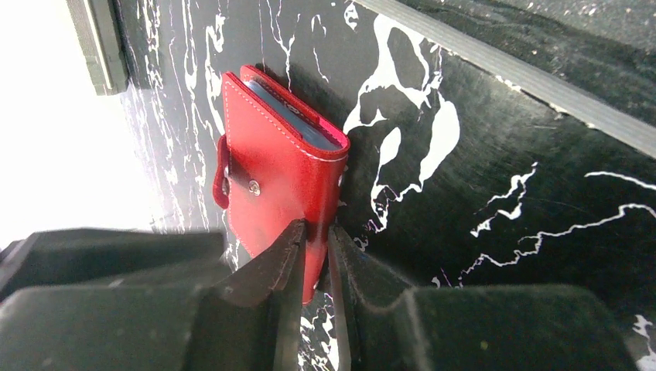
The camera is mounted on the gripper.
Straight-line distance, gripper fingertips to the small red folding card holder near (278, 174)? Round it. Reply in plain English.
It measures 3 cm.
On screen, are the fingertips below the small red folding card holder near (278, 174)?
Yes.
